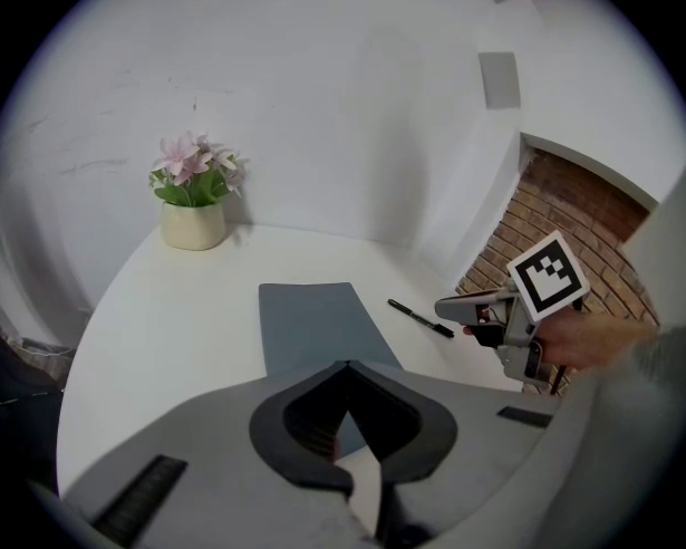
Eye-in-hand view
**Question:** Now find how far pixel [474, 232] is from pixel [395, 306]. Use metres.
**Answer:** 0.581

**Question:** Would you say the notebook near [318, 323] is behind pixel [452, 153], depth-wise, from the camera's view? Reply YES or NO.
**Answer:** NO

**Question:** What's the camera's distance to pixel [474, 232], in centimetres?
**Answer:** 58.8

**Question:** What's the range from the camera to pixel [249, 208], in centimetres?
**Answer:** 37.1

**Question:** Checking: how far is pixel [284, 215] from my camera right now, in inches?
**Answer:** 16.6

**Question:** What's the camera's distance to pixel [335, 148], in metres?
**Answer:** 0.368

